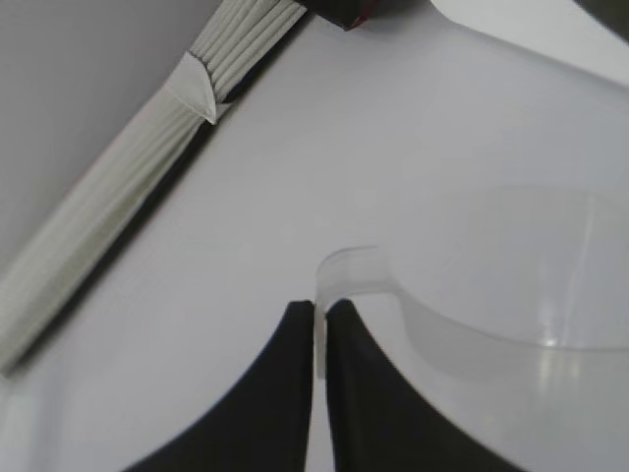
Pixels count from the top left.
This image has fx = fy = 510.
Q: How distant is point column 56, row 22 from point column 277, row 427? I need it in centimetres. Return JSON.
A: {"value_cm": 100.9}
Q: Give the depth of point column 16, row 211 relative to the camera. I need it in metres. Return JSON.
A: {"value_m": 0.978}
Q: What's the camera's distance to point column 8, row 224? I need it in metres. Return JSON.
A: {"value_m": 0.982}
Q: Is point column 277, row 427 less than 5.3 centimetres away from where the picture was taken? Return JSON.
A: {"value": false}
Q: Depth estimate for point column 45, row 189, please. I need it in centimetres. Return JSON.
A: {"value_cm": 98.6}
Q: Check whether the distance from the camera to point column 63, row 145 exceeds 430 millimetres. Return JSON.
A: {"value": true}
